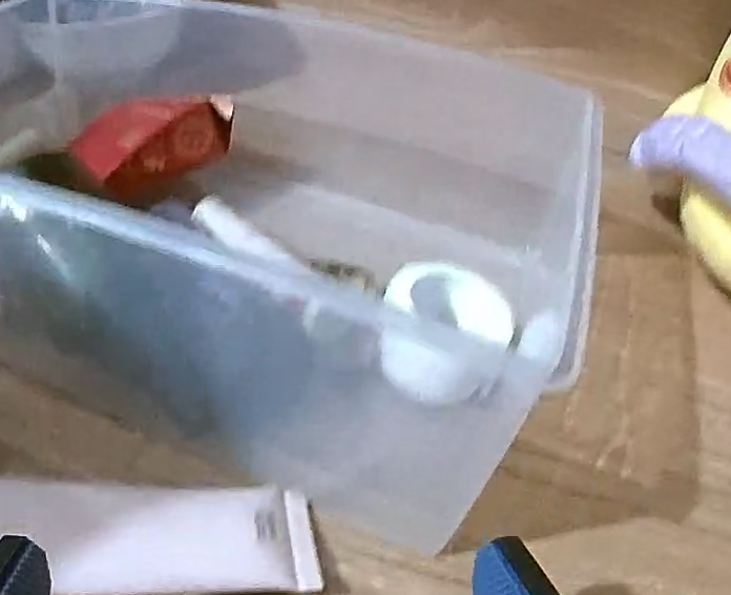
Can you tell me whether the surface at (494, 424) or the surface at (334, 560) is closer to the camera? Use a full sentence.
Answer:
Checking the surface at (494, 424) against the surface at (334, 560), the one with less depth is the surface at (494, 424).
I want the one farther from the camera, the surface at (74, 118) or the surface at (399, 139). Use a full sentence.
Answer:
As for the surface at (74, 118) and the surface at (399, 139), the farther away is the surface at (74, 118).
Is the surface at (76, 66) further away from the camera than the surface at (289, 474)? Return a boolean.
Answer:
True
